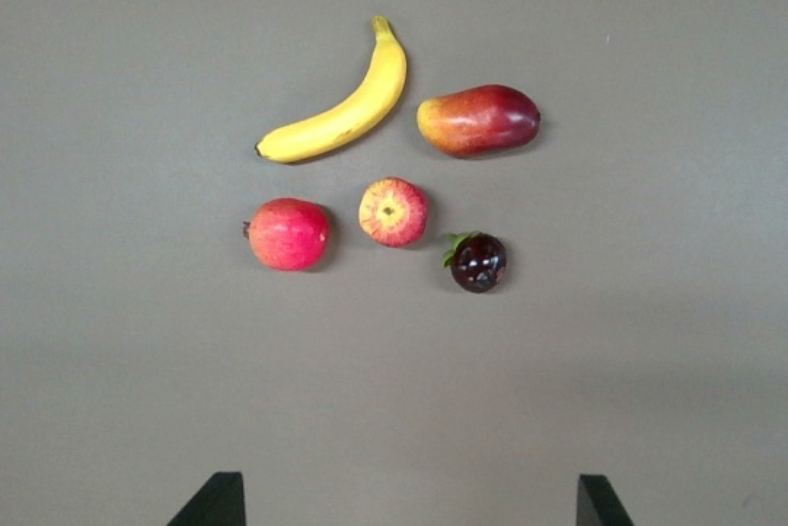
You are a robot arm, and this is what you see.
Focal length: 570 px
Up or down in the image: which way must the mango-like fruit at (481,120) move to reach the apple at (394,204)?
Down

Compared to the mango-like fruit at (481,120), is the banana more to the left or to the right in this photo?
Left

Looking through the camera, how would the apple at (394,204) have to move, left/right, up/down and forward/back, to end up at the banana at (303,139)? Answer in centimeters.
Left: 10 centimeters; up: 7 centimeters; forward: 3 centimeters

